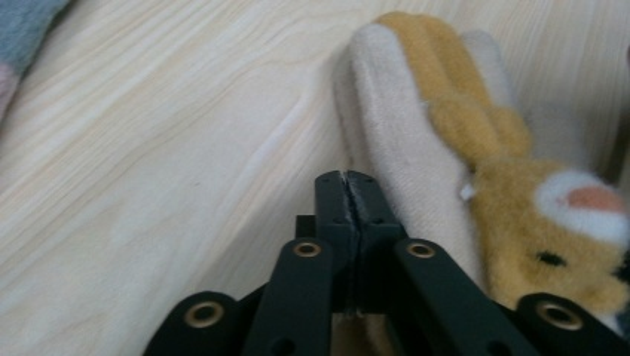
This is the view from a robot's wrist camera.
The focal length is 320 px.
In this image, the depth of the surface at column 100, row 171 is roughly 121 mm.
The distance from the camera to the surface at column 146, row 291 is 107 mm.
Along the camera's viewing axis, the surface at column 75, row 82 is 133 mm out.
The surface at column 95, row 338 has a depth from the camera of 100 mm.
